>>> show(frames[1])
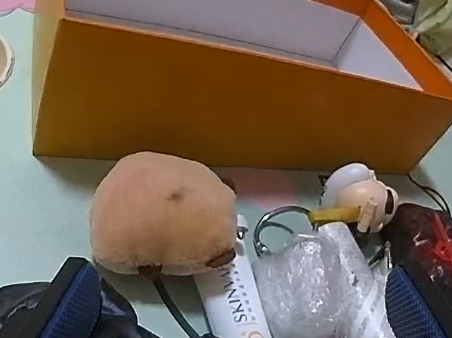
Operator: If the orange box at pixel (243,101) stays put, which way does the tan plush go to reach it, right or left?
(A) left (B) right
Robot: (B)
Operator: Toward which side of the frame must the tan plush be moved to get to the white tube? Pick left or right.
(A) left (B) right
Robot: (B)
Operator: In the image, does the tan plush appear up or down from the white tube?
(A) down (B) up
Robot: (B)
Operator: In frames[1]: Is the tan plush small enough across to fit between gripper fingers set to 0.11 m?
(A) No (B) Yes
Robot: (B)
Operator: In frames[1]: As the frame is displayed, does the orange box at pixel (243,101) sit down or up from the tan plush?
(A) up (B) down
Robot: (A)
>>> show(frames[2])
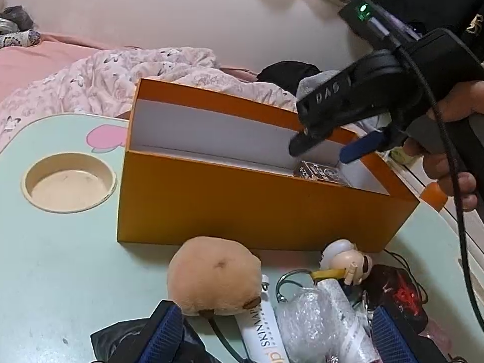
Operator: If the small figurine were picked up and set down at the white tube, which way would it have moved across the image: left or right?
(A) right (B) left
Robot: (B)
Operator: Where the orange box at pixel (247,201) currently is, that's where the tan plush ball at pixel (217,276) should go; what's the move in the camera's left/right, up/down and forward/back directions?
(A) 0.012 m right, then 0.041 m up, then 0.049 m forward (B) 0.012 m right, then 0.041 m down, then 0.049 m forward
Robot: (A)
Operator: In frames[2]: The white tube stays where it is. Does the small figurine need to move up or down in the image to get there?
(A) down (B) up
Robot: (A)
